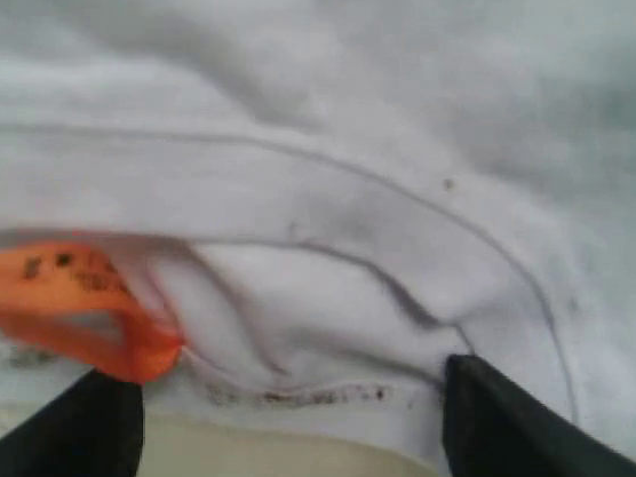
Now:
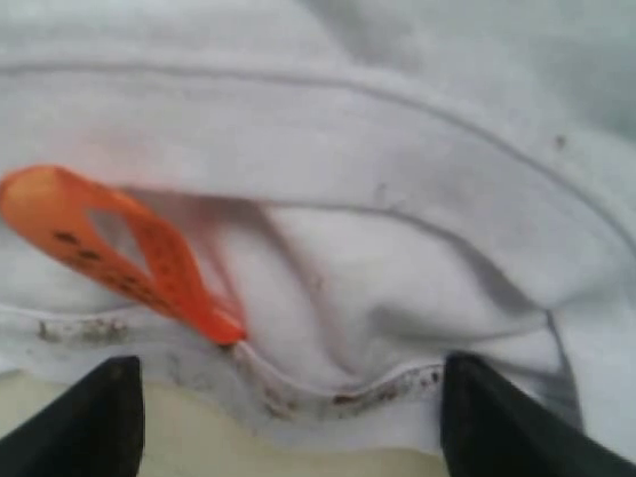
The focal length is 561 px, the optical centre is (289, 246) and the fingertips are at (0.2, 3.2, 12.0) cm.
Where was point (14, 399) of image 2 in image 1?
out of view
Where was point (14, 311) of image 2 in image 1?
out of view
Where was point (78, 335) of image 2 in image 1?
[7, 360]
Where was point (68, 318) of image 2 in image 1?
out of view
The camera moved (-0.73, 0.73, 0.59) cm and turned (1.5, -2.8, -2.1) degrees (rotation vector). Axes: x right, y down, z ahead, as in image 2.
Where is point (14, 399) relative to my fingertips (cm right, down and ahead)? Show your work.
Match in image 1: out of view, so can't triangulate
Estimated depth ≈ 11.8 cm
Right of the camera = (x - centre x) · depth / focal length = (14 - 289) · 11.8 / 561 = -5.8 cm
Down from the camera = (y - centre y) · depth / focal length = (399 - 246) · 11.8 / 561 = 3.2 cm
From the fingertips = (right, down, depth) - fingertips = (-5.8, 3.2, 11.8) - (0.2, 3.2, 12.0) = (-6.0, 0.0, -0.2) cm
If I closed now, would that point be between the fingertips? no
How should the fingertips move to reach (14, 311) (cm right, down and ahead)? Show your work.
Match in image 1: out of view, so can't triangulate
Estimated depth ≈ 10.0 cm
Right of the camera = (x - centre x) · depth / focal length = (14 - 289) · 10.0 / 561 = -4.9 cm
Down from the camera = (y - centre y) · depth / focal length = (311 - 246) · 10.0 / 561 = 1.2 cm
From the fingertips = (right, down, depth) - fingertips = (-4.9, 1.2, 10.0) - (0.2, 3.2, 12.0) = (-5.1, -2.0, -2.0) cm
If I closed now, would that point be between the fingertips? no
